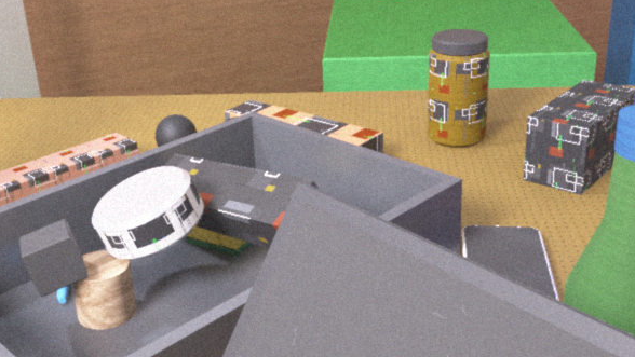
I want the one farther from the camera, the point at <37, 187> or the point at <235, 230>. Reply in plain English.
Of the point at <37, 187> and the point at <235, 230>, the one farther from the camera is the point at <37, 187>.
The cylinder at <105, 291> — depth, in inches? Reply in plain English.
The distance between the lens and the cylinder at <105, 291> is 23.8 in.
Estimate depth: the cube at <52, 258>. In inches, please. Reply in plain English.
The camera sees the cube at <52, 258> at a depth of 22.8 in.
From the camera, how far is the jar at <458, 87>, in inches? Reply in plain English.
The estimated depth of the jar at <458, 87> from the camera is 34.7 in.
